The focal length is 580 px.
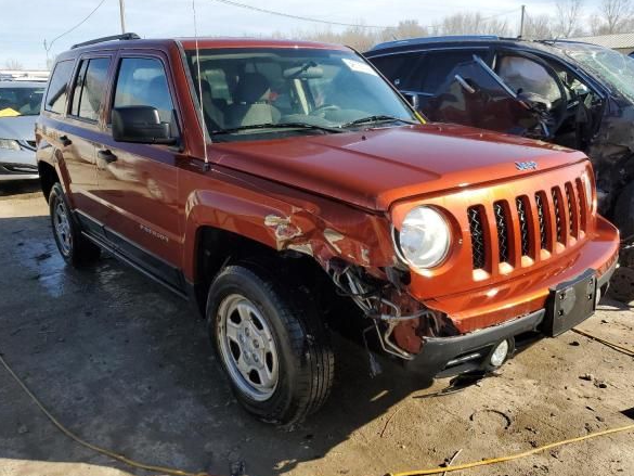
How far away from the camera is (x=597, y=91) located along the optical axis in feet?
17.0

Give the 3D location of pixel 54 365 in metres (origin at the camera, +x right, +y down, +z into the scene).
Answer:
(-1.69, 0.83, 3.69)

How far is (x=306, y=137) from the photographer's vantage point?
3183mm

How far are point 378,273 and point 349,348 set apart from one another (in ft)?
5.15

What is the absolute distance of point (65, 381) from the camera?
3.51 meters

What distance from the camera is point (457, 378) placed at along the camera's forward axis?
2.69m

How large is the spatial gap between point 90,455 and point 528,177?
8.16 ft

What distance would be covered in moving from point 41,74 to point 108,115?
51301 mm

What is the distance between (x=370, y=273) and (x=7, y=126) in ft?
29.9

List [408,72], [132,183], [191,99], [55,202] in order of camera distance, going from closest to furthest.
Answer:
[191,99]
[132,183]
[55,202]
[408,72]

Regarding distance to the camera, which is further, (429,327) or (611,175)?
(611,175)

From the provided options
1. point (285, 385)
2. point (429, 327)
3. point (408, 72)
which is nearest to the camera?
point (429, 327)

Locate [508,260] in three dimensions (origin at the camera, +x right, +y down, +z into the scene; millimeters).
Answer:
(835, 99, 2524)

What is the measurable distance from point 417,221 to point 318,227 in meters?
0.41

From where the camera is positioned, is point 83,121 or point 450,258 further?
point 83,121

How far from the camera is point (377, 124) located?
355cm

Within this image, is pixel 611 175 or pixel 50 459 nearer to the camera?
pixel 50 459

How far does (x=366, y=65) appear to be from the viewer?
14.0 ft

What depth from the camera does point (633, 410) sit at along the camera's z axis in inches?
123

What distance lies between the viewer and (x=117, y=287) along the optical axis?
5025 millimetres

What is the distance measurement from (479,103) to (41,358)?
4514mm

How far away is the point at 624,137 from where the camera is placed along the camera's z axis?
16.1 feet

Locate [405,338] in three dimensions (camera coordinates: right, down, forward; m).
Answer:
(0.35, 0.40, 2.28)
